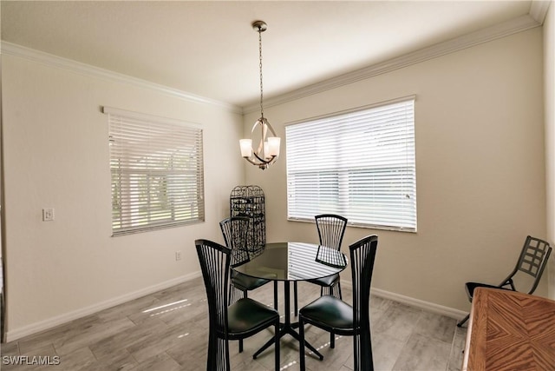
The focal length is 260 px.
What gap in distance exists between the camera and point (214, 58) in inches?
112

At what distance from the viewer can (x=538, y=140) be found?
2242 millimetres

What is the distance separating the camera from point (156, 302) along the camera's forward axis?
3.15 metres

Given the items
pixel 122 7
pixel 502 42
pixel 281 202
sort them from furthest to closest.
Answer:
pixel 281 202
pixel 502 42
pixel 122 7

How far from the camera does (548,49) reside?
2025mm

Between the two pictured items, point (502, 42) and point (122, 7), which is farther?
point (502, 42)

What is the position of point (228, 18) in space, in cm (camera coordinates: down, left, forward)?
(-141, 42, 217)

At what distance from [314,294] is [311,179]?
162 cm

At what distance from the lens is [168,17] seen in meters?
2.14

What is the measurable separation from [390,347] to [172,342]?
194 cm

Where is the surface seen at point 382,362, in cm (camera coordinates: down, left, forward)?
(139, -83, 201)

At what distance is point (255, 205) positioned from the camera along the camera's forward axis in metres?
4.33

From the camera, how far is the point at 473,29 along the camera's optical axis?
2.44 meters

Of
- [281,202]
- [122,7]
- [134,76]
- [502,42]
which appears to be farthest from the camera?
[281,202]

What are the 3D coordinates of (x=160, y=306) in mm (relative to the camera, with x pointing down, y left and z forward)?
(1442, 1395, 3053)

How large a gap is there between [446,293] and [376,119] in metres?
2.09

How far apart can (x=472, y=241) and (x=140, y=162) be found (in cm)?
399

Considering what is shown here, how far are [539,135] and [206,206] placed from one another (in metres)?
4.03

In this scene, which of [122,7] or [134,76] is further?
[134,76]

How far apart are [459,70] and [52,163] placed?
14.3 ft

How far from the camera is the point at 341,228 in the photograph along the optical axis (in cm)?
314

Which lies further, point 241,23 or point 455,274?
point 455,274

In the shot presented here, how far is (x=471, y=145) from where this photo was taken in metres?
2.55
